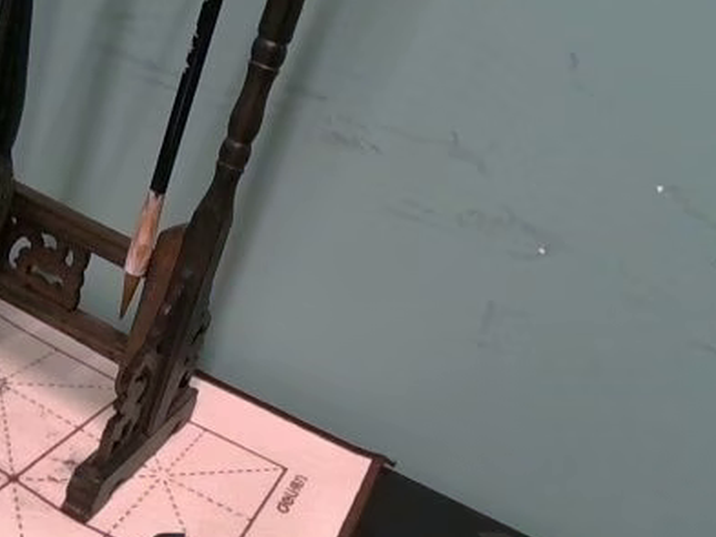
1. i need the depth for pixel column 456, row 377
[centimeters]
41.4
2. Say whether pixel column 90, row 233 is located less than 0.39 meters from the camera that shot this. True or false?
True.
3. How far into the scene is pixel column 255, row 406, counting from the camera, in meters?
0.418
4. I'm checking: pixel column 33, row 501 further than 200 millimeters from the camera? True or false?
True.
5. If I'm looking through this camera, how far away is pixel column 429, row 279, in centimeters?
40.3
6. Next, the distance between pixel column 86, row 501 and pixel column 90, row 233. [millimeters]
116
